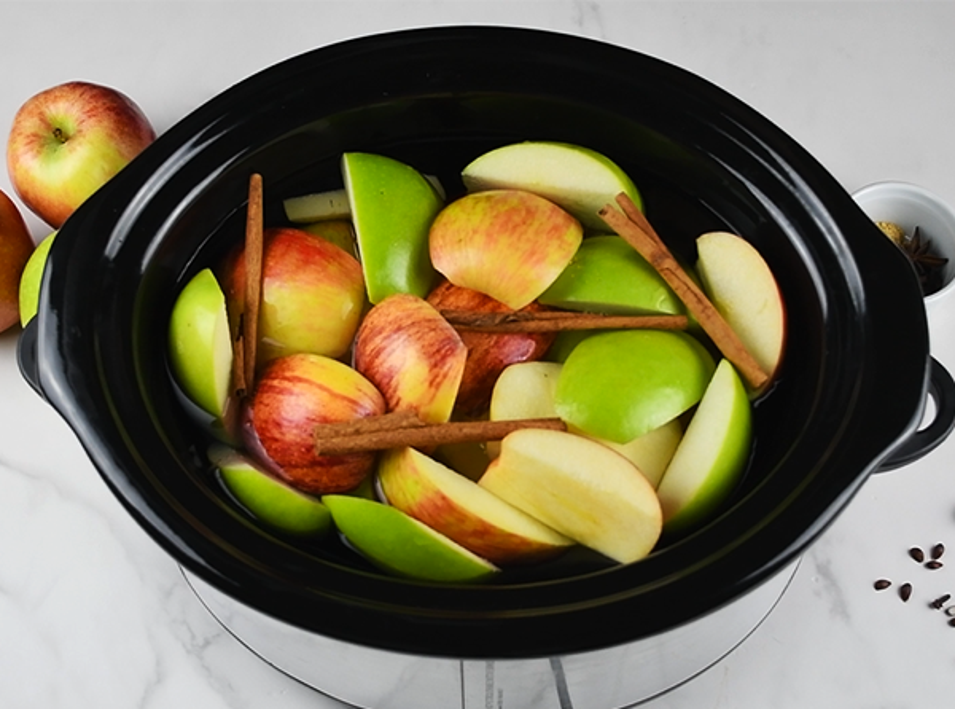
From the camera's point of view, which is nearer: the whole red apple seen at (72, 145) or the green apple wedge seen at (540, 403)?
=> green apple wedge
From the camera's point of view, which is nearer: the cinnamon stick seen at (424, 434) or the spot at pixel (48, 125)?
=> cinnamon stick seen at (424, 434)
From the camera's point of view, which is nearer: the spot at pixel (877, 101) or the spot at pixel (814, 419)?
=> spot at pixel (814, 419)
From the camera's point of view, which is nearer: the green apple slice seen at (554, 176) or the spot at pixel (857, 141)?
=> green apple slice seen at (554, 176)
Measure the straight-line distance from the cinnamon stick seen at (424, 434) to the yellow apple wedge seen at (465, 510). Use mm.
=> 39
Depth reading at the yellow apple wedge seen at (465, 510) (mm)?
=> 723
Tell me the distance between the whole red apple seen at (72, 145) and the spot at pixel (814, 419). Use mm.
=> 394
